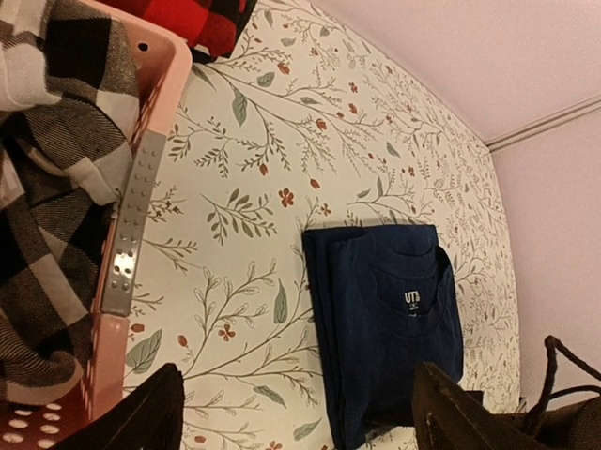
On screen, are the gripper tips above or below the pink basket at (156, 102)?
Below
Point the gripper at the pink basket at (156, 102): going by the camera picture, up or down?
Up
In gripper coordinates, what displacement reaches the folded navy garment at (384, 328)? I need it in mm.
Right by 81mm, down by 127mm, forward by 150mm
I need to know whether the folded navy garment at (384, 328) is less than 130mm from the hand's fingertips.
No
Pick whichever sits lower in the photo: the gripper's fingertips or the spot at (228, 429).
The spot at (228, 429)
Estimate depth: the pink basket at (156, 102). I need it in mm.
132mm
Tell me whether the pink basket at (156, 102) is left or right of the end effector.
Left
